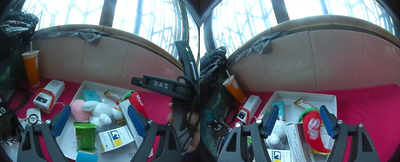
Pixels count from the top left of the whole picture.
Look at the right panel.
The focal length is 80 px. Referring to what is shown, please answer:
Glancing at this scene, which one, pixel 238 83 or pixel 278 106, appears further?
pixel 238 83

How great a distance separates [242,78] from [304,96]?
0.39m

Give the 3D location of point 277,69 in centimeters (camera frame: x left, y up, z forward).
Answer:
(8.6, 6.7, 30.7)

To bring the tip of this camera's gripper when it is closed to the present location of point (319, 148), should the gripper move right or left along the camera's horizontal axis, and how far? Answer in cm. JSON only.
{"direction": "right", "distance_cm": 4.5}

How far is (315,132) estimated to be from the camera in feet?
0.44

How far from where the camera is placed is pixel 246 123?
0.24 meters

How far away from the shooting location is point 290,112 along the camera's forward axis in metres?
0.28

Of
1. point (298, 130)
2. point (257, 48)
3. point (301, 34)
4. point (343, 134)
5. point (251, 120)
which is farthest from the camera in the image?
point (251, 120)

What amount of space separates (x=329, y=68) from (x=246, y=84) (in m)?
0.47

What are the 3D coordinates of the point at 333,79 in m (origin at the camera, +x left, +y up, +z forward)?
(-0.141, 0.027, 0.290)

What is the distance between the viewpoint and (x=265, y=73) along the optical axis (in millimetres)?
330

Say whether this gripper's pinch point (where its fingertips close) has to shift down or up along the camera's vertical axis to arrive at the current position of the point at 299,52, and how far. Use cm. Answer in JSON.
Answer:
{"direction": "up", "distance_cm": 15.1}

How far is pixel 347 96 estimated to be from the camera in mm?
275

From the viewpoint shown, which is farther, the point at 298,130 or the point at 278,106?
the point at 278,106

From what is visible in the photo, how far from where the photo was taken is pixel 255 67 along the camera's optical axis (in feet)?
1.04

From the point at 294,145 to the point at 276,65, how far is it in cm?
28.0

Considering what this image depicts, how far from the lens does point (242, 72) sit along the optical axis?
34.6cm

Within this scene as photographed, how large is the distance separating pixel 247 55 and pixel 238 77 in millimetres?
209

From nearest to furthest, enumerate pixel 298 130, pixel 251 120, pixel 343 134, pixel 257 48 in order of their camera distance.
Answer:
pixel 343 134 < pixel 298 130 < pixel 257 48 < pixel 251 120

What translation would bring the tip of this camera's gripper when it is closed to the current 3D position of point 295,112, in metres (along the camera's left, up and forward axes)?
(0.015, -0.063, 0.150)

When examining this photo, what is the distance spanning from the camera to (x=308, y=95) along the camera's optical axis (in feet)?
0.95

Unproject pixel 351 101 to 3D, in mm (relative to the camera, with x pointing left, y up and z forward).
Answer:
(-211, -63, 251)

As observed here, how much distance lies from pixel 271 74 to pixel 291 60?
0.381ft

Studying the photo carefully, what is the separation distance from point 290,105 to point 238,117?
0.25 meters

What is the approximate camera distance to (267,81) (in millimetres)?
357

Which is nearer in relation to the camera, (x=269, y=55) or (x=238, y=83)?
(x=269, y=55)

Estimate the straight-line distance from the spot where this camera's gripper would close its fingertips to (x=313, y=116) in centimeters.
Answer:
4.9
